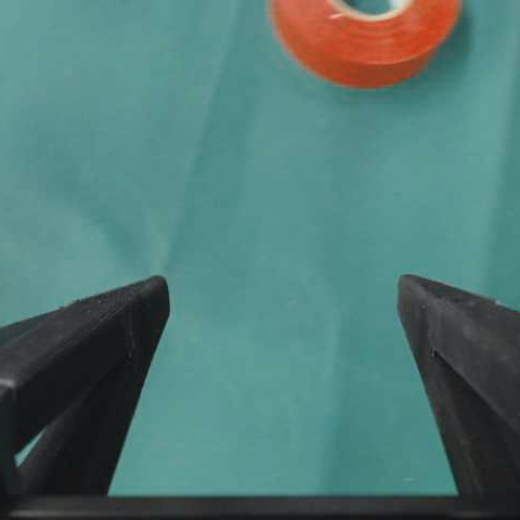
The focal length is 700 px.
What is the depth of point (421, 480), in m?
0.246
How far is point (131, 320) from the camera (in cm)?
13.1
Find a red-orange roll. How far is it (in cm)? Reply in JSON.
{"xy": [358, 49], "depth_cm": 26.8}
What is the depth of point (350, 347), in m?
0.256
